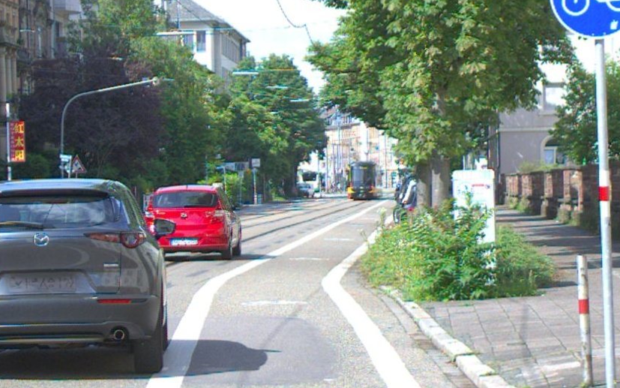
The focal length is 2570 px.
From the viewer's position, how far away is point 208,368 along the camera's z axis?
2011 cm

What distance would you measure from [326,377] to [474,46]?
18.3m

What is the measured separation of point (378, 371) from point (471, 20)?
17408 millimetres

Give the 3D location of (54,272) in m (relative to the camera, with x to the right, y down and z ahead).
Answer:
(-1.89, 0.57, 18.90)

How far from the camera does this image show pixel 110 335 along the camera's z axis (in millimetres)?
19063

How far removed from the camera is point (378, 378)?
1971 cm

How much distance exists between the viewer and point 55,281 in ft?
62.6

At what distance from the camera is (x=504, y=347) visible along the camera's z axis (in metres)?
22.3

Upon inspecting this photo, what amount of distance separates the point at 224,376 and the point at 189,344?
3025 millimetres

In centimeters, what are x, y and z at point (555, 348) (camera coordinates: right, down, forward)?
(207, 130, 2187)

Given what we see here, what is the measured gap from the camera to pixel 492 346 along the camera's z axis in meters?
22.2

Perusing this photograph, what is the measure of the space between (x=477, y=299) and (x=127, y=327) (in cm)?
1121

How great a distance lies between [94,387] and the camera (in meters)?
18.6

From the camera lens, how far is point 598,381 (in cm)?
1797

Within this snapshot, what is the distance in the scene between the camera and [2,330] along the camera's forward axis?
1891cm

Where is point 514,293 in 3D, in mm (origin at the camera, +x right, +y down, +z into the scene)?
(2392, 1151, 30306)
